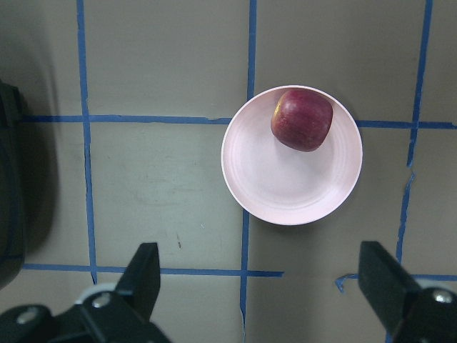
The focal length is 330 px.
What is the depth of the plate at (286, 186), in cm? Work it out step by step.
Actual span ≈ 19.7 cm
Edges: (221, 155), (362, 155)
Apparent span = 362 − 221 = 141 px
Depth = focal length × actual span ÷ apparent span = 330 × 19.7 ÷ 141 = 46.1 cm
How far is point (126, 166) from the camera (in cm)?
50.2
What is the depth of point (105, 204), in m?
0.512
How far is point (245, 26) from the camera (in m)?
0.465
